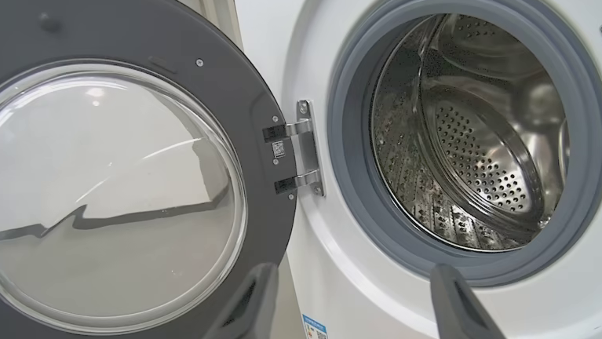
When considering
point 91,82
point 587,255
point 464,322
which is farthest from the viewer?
point 91,82

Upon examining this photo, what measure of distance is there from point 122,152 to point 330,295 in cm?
38.9

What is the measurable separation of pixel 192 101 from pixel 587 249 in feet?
1.519

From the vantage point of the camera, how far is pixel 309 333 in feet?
2.457

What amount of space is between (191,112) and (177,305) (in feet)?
0.831

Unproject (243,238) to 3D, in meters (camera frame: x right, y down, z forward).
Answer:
(-0.082, 0.098, 0.544)

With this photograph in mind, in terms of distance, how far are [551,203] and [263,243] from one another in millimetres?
549

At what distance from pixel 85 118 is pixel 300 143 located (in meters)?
0.270

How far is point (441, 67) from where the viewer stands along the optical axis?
0.800 metres

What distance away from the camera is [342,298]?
622 millimetres

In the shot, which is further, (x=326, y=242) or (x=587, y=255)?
(x=326, y=242)

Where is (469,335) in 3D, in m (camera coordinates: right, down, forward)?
(0.036, 0.035, 0.074)

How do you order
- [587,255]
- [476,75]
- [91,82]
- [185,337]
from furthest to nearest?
[476,75] > [185,337] > [91,82] > [587,255]

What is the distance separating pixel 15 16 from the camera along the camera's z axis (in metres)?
0.418

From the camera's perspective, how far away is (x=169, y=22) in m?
0.483

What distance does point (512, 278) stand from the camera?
40.4 cm

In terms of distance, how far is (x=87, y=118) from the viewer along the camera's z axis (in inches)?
17.58

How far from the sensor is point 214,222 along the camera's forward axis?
20.62 inches

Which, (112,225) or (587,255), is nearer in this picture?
(587,255)

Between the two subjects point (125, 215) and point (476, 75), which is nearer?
point (125, 215)

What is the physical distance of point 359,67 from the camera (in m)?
0.507

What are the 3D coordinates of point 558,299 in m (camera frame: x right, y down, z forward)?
(0.277, 0.136, 0.370)

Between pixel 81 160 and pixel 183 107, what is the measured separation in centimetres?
12.5
